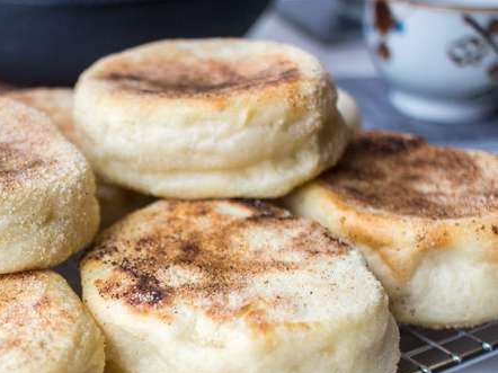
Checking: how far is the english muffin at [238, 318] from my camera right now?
361 mm.

